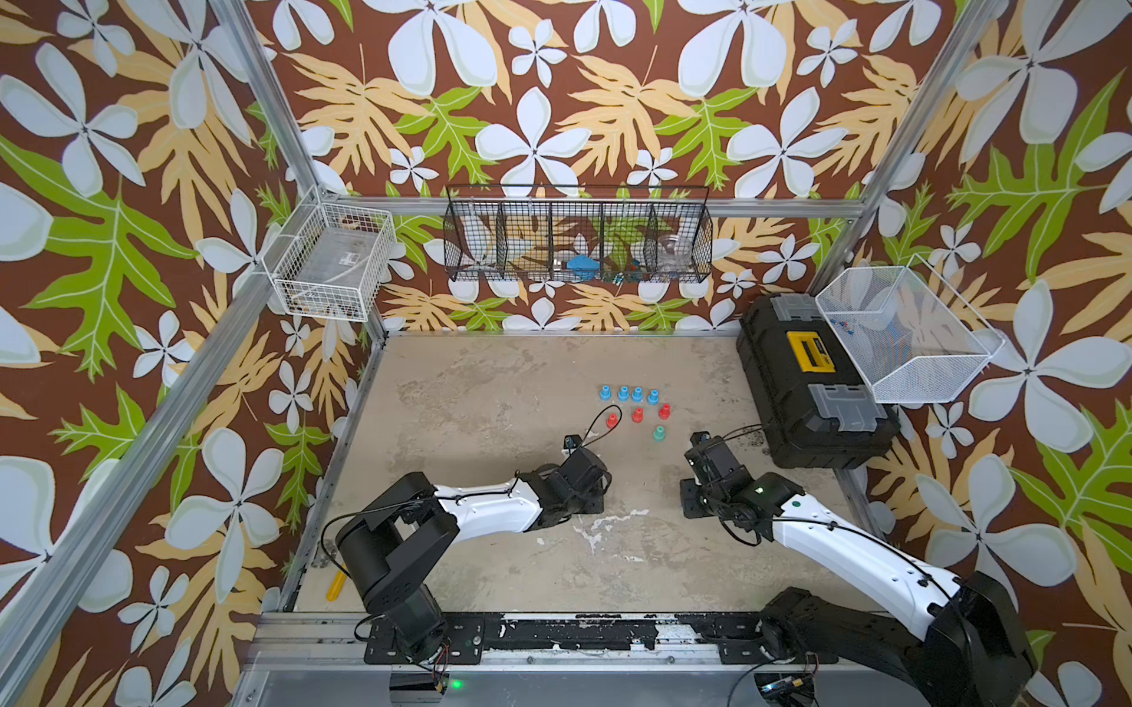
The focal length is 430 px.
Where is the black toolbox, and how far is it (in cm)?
(797, 368), 92.3 cm
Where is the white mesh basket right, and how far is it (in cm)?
(911, 338), 83.5 cm
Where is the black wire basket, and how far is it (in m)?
(527, 234), 0.989 m
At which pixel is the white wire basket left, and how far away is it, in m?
(328, 262), 0.870 m
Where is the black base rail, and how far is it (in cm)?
(533, 637), 76.7 cm
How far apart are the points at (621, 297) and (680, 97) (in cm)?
49.4
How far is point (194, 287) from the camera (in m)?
0.65
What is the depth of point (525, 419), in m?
1.05
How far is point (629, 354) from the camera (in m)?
1.20
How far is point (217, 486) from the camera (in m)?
0.68
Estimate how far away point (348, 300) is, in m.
0.79
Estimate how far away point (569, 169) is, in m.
0.90
